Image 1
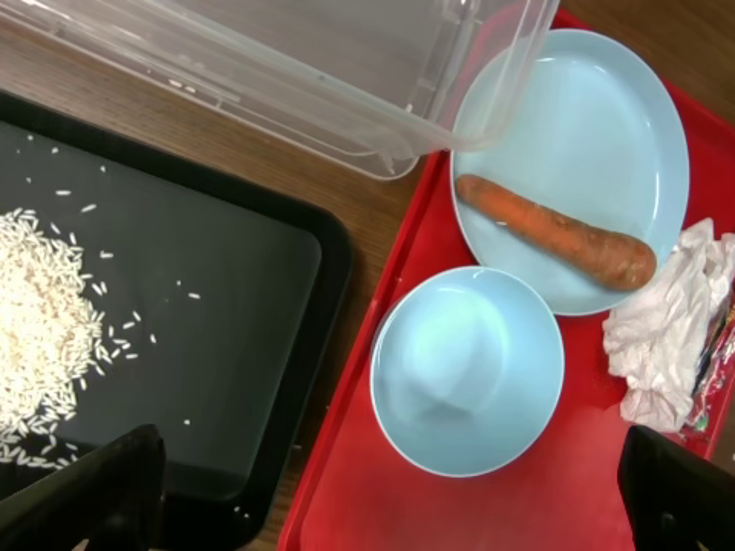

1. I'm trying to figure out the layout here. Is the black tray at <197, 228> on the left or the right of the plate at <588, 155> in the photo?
left
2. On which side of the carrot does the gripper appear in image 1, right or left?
left
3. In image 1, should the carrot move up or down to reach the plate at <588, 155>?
up
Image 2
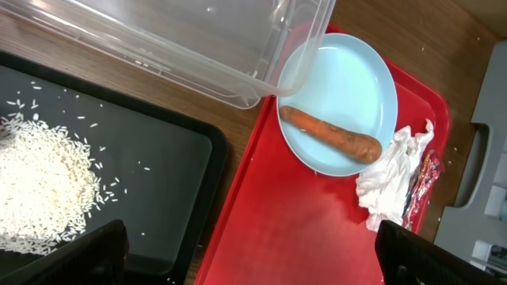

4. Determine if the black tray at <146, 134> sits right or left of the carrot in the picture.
left
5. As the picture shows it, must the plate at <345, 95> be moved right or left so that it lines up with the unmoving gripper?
left
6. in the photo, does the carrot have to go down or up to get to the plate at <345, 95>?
up
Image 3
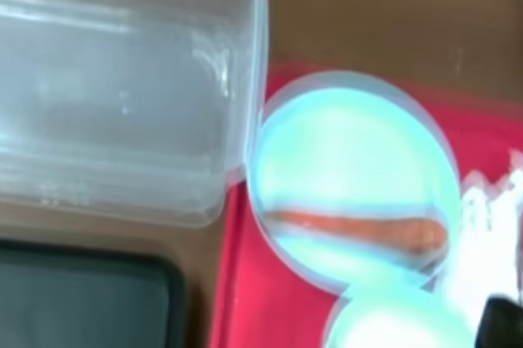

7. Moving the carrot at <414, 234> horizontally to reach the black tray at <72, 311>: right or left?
left
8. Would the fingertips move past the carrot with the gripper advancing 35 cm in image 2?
Yes
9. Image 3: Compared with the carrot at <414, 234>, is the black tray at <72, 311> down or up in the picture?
down
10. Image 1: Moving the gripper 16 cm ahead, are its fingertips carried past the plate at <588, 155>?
No
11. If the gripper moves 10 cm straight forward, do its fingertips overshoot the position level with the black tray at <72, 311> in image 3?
No
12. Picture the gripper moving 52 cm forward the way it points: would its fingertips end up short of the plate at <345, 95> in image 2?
No
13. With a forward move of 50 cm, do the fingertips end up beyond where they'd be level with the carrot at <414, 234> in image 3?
Yes
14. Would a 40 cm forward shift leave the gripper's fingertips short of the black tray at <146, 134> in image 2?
No
